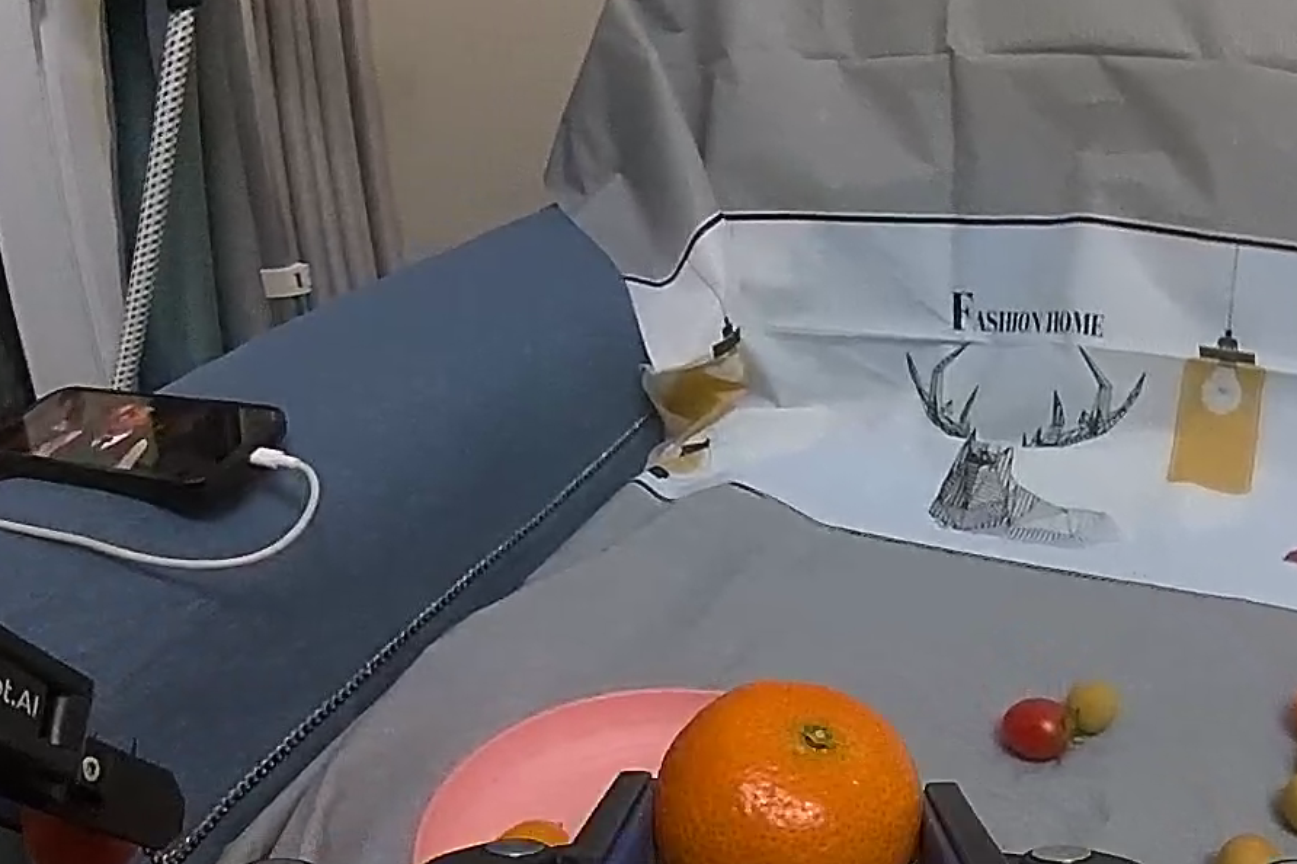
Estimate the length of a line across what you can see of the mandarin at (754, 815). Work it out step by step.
Real size ≈ 3.2 cm
Endpoints: (655, 808), (919, 827)
Apparent size = √((919 − 655)² + (827 − 808)²) = 265 px
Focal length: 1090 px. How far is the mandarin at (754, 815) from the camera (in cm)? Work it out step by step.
Depth = focal length × real size ÷ apparent size = 1090 × 3.2 ÷ 265 = 13.2 cm
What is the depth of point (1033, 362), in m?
0.77
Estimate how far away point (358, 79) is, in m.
1.06
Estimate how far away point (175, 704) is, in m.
0.39
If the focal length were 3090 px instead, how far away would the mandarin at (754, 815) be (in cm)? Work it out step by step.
Depth = focal length × real size ÷ apparent size = 3090 × 3.2 ÷ 265 = 37.3 cm
